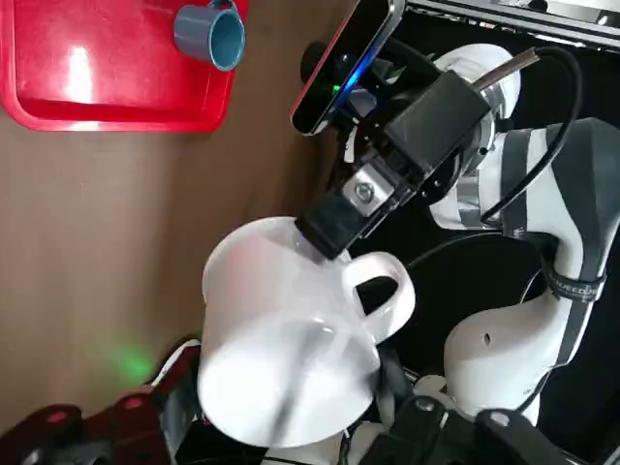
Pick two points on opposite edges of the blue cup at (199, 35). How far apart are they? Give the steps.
Real size ≈ 9.4 cm
Edge pixels: (174, 35), (244, 35)
Apparent size = 244 − 174 = 70 px
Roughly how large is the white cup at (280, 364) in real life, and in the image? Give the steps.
Real size ≈ 7.4 cm
Edge pixels: (251, 443), (321, 256)
Apparent size = √((321 − 251)² + (443 − 256)²) = 200 px
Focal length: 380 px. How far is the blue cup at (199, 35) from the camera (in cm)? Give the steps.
Depth = focal length × real size / apparent size = 380 × 9.4 / 70 = 51.0 cm
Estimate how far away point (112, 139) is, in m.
0.483
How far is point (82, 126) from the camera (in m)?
0.410
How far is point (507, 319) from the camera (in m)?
0.412
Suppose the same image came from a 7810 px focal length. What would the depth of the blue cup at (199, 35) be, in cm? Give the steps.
Depth = focal length × real size / apparent size = 7810 × 9.4 / 70 = 1048.8 cm
